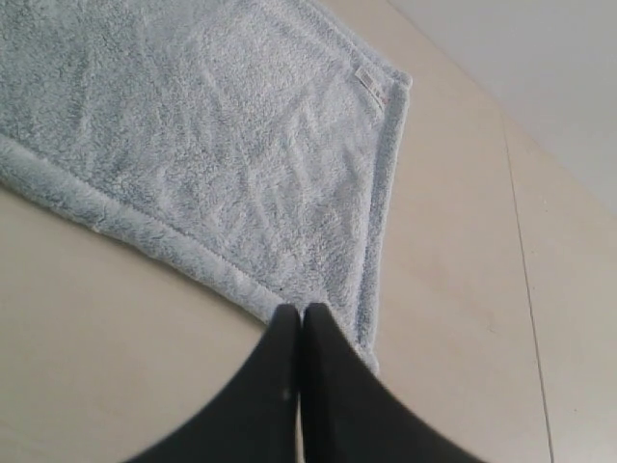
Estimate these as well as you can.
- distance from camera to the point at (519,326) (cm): 43.7
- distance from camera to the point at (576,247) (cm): 61.2
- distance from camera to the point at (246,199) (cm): 30.4
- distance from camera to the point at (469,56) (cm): 63.8
